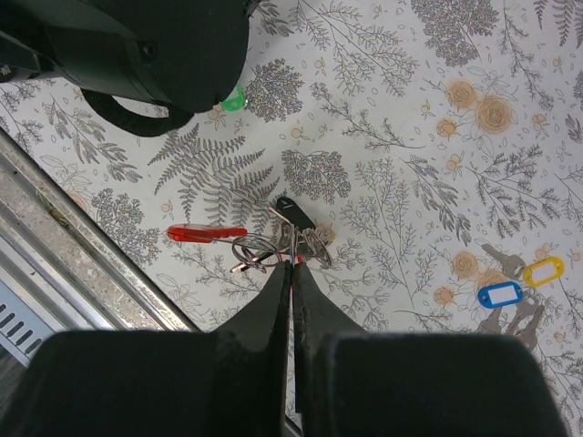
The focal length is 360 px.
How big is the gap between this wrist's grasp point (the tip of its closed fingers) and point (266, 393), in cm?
9.3

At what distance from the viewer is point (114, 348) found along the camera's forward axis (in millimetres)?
34

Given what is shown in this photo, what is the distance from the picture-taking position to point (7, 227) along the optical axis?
1.054 feet

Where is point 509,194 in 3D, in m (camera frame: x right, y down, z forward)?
(0.228, -0.030, 0.376)

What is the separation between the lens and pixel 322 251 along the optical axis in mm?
353

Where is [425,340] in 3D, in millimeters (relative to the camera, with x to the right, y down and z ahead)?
(12, 11, 34)

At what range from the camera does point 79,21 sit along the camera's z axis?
0.351 feet

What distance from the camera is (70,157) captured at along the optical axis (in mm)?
327

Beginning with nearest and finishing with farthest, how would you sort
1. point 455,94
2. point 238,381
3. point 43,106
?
point 238,381 < point 43,106 < point 455,94

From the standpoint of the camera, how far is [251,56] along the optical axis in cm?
34.4

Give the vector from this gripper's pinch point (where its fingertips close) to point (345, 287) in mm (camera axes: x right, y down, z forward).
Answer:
(52, 46, 208)

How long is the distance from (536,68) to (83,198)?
0.479 metres

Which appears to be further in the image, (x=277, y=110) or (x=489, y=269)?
(x=489, y=269)

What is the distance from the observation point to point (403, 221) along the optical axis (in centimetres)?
36.3

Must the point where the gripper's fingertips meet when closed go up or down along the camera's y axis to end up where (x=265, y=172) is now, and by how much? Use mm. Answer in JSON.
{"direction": "up", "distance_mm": 67}

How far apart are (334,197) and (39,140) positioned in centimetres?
28.0

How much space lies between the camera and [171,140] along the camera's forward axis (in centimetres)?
33.7

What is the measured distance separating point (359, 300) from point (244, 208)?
14.7cm

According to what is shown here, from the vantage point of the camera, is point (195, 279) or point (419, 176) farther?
point (419, 176)

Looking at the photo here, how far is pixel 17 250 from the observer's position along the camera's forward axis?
0.323 m

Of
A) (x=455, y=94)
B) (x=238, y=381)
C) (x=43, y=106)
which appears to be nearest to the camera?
(x=238, y=381)

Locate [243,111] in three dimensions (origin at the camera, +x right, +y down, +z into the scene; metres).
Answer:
(-0.049, -0.107, 0.344)

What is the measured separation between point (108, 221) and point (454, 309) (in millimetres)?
354

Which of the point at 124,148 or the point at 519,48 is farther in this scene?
the point at 519,48

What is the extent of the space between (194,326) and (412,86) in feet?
1.063

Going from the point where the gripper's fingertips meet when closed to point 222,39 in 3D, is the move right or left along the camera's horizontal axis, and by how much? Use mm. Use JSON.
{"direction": "left", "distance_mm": 24}

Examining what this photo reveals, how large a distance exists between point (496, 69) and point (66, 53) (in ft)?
1.310
